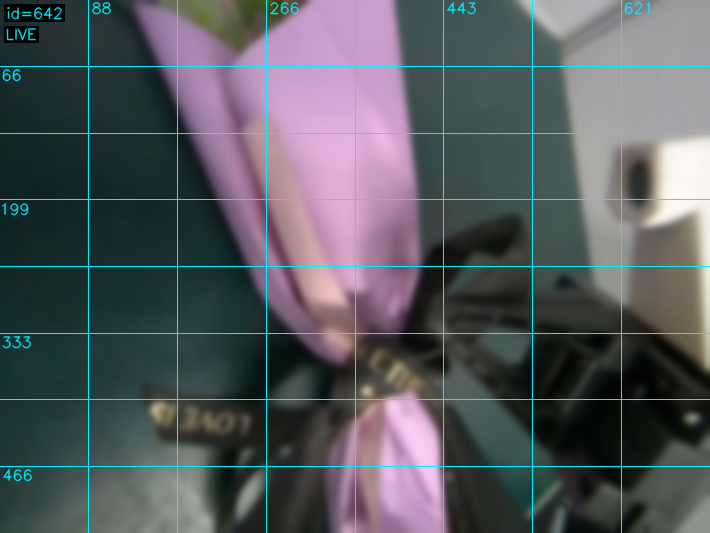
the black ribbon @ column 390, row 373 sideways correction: Right 0.005m.
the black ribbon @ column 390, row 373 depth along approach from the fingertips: 0.058m.
